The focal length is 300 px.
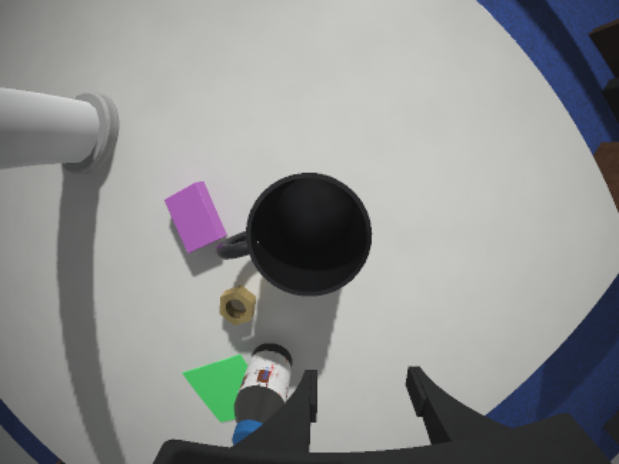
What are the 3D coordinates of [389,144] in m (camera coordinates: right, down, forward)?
(0.070, -0.079, 0.256)

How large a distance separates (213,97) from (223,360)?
0.270m

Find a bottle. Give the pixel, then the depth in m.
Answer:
(262, 389), 0.227 m

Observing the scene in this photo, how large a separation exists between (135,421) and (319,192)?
0.431 meters

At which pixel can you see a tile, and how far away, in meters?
(219,384), 0.313 meters

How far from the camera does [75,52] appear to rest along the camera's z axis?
24.7 centimetres

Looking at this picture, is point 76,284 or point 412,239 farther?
point 76,284

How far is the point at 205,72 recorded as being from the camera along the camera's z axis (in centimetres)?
25.0

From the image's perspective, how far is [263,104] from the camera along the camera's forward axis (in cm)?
25.5

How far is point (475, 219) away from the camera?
0.263 m

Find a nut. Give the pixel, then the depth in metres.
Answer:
(235, 313), 0.286 metres

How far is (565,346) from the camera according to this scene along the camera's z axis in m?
1.172

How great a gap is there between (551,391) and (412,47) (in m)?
2.043

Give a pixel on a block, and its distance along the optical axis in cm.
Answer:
[195, 216], 25.7 cm

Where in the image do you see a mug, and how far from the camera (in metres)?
(305, 234), 0.272 metres

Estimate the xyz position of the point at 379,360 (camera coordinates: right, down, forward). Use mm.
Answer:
(74, 138, 298)

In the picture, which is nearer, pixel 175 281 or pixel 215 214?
pixel 215 214

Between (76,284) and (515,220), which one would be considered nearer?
(515,220)

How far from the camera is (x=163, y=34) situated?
0.798 ft

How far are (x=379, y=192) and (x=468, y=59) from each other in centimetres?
16.4

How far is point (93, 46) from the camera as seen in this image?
0.245 meters

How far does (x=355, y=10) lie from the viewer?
23.2 cm
